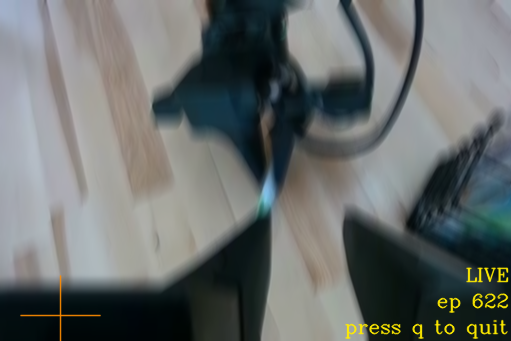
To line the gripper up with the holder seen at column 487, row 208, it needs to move 11.7 centimetres right.
